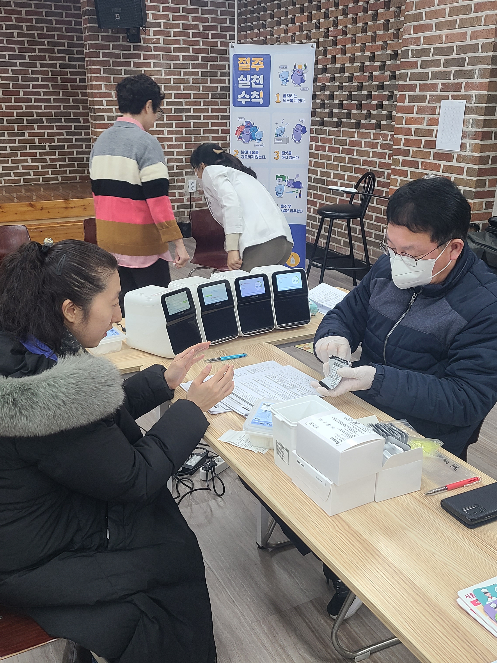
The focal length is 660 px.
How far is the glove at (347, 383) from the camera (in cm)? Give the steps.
Opposite edges: (311, 386), (375, 372)
True size ≈ 16.2 cm
Apparent size = √((375 - 311)² + (386 - 372)²) = 66 px
Depth = focal length · true size / apparent size = 660 · 16.2 / 66 = 162.0 cm
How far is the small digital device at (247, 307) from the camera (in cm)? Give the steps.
Opposite edges: (239, 270), (252, 335)
True size ≈ 22.6 cm
Apparent size = √((252 - 239)² + (335 - 270)²) = 66 px
Depth = focal length · true size / apparent size = 660 · 22.6 / 66 = 226.0 cm
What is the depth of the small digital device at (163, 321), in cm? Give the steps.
Opposite edges: (125, 330), (200, 330)
True size ≈ 23.2 cm
Apparent size = 200 - 125 = 75 px
Depth = focal length · true size / apparent size = 660 · 23.2 / 75 = 204.2 cm
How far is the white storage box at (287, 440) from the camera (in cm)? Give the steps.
Opposite edges: (321, 398), (275, 463)
True size ≈ 16.8 cm
Apparent size = √((321 - 275)² + (463 - 398)²) = 80 px
Depth = focal length · true size / apparent size = 660 · 16.8 / 80 = 138.6 cm
